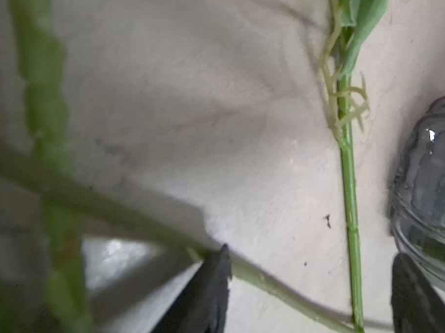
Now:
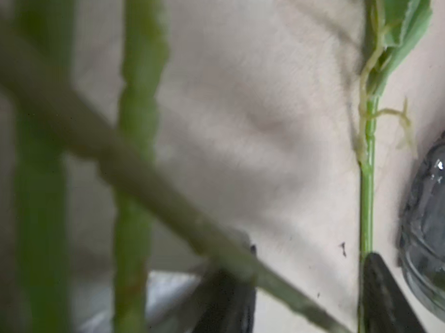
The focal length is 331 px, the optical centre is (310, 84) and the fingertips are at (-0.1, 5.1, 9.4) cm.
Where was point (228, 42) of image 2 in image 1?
[185, 33]
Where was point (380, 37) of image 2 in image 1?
[337, 17]
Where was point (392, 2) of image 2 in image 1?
out of view
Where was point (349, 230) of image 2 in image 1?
[333, 203]
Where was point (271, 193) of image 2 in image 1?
[246, 171]
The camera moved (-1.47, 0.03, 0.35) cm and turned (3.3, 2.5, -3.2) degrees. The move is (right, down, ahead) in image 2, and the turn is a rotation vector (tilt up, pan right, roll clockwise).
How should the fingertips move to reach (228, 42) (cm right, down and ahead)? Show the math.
In image 1: (185, 33)
Lens distortion: small
Corrected for the turn = (185, 33) rotated by (-3.3, -2.5, 3.2) degrees = (172, 44)
Shift in x = 172 - 228 = -56 px
Pixels from centre = 172 - 310 = -138 px
Depth = (focal length · move right - pixels from centre · move ahead) / shift = (331 · (-1.47) - (-138) · 0.35) / (-56) = (-486.57 - (-48.3)) / (-56) = -438.27 / (-56) = 7.8 cm
Right of the camera = (x - centre x) · depth / focal length = (228 - 310) · 7.8 / 331 = -1.9 cm
Down from the camera = (y - centre y) · depth / focal length = (42 - 84) · 7.8 / 331 = -1.0 cm
Offset = (right, down, depth) - fingertips = (-1.9, -1.0, 7.8) - (-0.1, 5.1, 9.4) = (-1.8, -6.1, -1.6) cm
Is that point where the fingertips would close? no
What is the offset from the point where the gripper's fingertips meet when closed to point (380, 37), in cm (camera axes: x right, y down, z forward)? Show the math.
In image 1: (337, 17)
Lens distortion: small
Corrected for the turn = (337, 17) rotated by (-3.3, -2.5, 3.2) degrees = (325, 38)
Shift in x = 325 - 380 = -55 px
Pixels from centre = 325 - 310 = 15 px
Depth = (focal length · move right - pixels from centre · move ahead) / shift = (331 · (-1.47) - 15 · 0.35) / (-55) = (-486.57 - 5.25) / (-55) = -491.82 / (-55) = 8.9 cm
Right of the camera = (x - centre x) · depth / focal length = (380 - 310) · 8.9 / 331 = 1.9 cm
Down from the camera = (y - centre y) · depth / focal length = (37 - 84) · 8.9 / 331 = -1.3 cm
Offset = (right, down, depth) - fingertips = (1.9, -1.3, 8.9) - (-0.1, 5.1, 9.4) = (2.0, -6.4, -0.5) cm
Is that point where the fingertips would close? no
